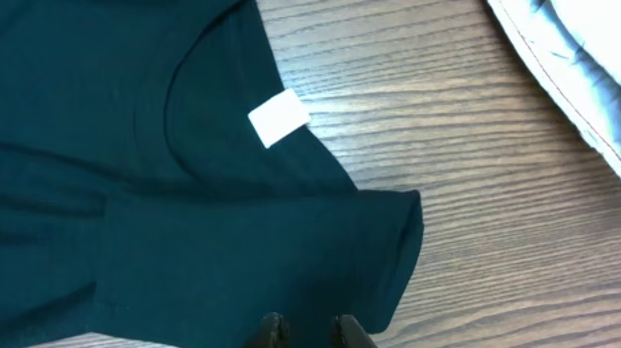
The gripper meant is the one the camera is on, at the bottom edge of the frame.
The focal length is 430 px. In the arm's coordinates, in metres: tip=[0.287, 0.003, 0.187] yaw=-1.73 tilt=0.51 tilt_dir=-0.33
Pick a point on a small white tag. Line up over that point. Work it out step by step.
Small white tag: at (279, 116)
Going straight down, the gripper lands at: (281, 253)
Error right in the image ≈ -0.002 m
Error up in the image ≈ 0.093 m
Image right, in the arm's axes = (cos(yaw), sin(yaw)) = (cos(-1.73), sin(-1.73)) = (-0.159, -0.987)
Image up, in the arm's axes = (-sin(yaw), cos(yaw)) = (0.987, -0.159)
Move = error right · image right + error up · image up = -0.002 · (-0.159, -0.987) + 0.093 · (0.987, -0.159) = (0.092, -0.013) m
Goal = tip + move = (0.287, 0.003) + (0.092, -0.013) = (0.379, -0.010) m
Distance to move = √(0.092² + (-0.013)²) = 0.093 m
Lined up to begin with (within 0.02 m)? 0.093 ≥ 0.02, so no
